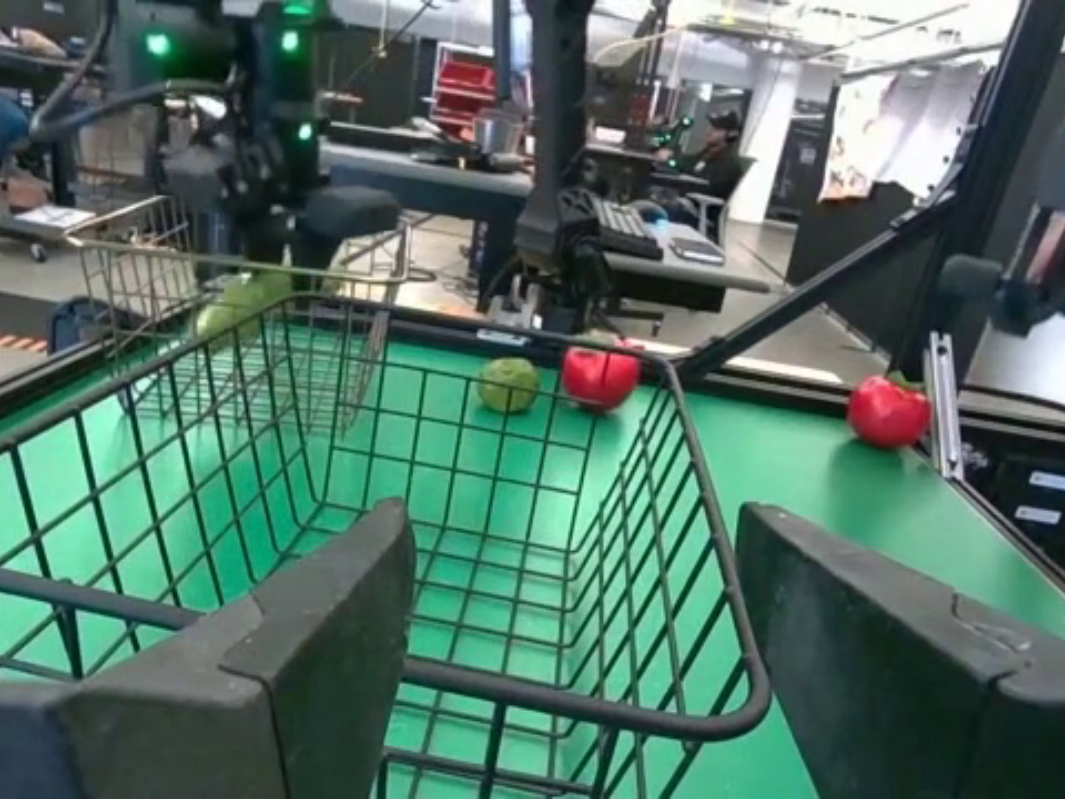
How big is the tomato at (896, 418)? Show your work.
Actual span ≈ 7.1 cm
Edges: (851, 399), (926, 431)
Span in pixels = √((926 - 851)² + (431 - 399)²) = 82 px
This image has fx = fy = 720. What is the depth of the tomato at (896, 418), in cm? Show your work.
Depth = focal length · actual span / span in pixels = 720 · 7.1 / 82 = 62.3 cm
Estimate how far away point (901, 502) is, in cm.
56.6
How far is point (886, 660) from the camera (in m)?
0.070
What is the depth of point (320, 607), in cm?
7.1
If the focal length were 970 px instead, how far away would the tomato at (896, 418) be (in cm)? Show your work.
Depth = focal length · actual span / span in pixels = 970 · 7.1 / 82 = 84.0 cm
